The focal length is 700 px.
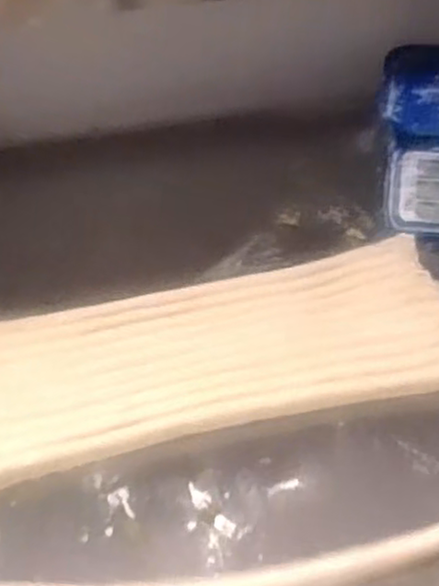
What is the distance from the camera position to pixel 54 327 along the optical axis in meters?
0.793

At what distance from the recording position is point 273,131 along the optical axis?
113.6 cm

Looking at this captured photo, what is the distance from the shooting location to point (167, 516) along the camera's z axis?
0.603m

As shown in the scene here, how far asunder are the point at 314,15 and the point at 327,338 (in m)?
0.610

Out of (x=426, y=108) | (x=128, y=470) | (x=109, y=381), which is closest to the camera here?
(x=128, y=470)

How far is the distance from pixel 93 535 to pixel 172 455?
10.6 cm

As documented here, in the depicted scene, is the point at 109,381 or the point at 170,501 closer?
the point at 170,501

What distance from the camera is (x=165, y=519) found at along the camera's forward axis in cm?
60.1

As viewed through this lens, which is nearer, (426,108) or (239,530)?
(239,530)

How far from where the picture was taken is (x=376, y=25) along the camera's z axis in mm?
1156

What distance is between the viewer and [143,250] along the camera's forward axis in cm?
103.2

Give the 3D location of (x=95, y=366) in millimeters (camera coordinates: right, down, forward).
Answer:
(-128, 78, 739)

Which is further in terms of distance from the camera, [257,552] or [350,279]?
[350,279]

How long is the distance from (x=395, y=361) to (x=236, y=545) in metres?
0.253

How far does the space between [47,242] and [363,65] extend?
56.7 centimetres

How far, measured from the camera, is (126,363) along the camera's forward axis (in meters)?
0.741

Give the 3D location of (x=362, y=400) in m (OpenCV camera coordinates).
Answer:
(0.142, 0.107, 0.681)

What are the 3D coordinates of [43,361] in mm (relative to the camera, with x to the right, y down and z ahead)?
(-182, 73, 746)

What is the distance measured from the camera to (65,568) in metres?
0.574

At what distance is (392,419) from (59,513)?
0.321 metres

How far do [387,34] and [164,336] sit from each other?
68.8 centimetres

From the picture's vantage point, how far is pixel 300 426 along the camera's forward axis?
2.192 feet

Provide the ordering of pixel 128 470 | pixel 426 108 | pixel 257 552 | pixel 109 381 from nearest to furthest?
1. pixel 257 552
2. pixel 128 470
3. pixel 109 381
4. pixel 426 108
